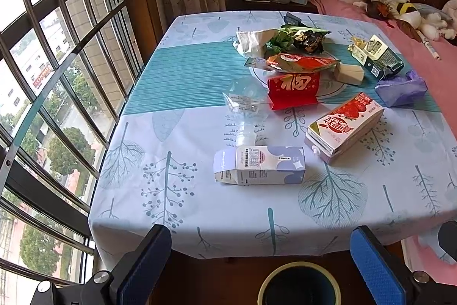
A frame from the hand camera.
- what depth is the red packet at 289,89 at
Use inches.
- 14.6 in
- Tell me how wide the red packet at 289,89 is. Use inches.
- 2.2 in
